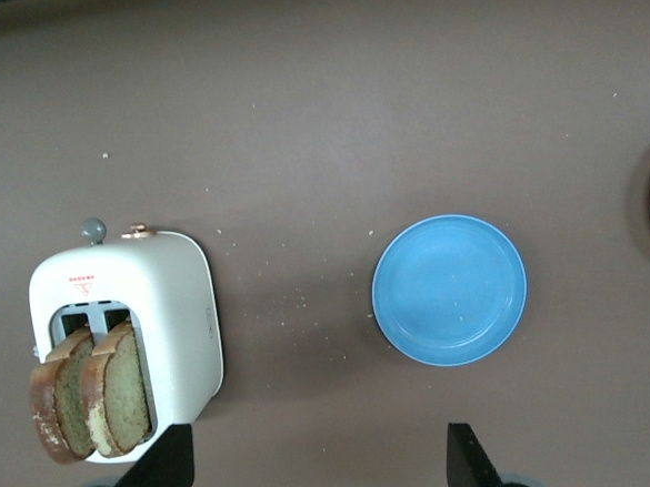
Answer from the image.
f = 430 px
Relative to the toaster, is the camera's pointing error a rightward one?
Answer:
yes
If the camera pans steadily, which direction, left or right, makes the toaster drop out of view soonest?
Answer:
right
